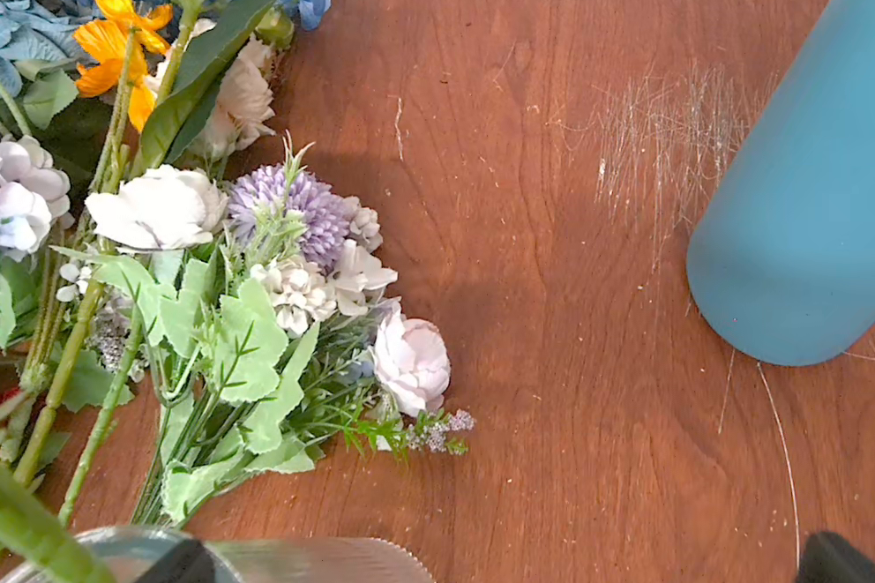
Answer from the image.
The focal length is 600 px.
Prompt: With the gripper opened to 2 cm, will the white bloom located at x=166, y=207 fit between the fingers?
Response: no

